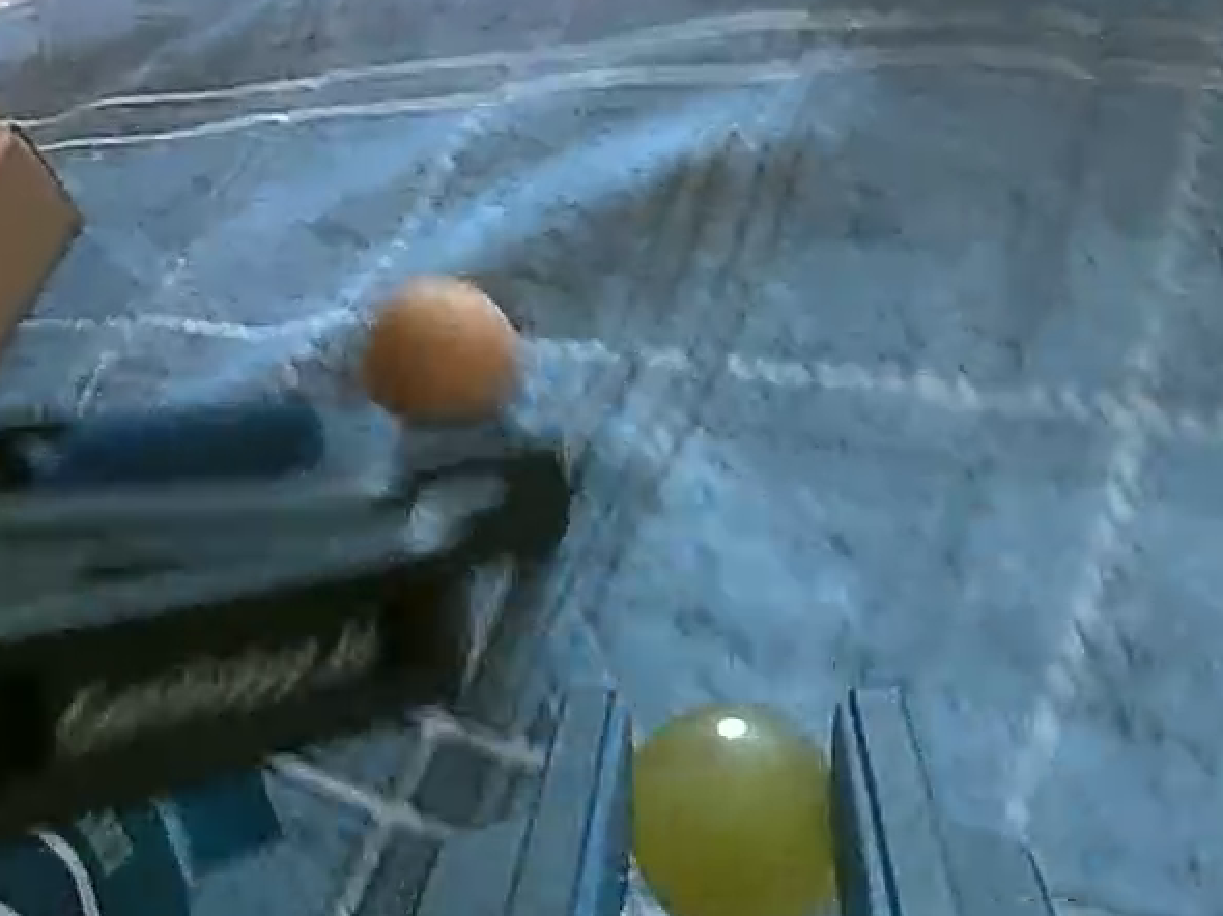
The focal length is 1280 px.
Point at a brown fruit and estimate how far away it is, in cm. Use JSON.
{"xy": [438, 349], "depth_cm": 20.4}
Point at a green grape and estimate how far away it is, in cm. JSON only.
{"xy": [730, 825], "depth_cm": 12.0}
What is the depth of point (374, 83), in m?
0.309
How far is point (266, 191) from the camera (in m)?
0.295
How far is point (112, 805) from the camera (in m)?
0.096
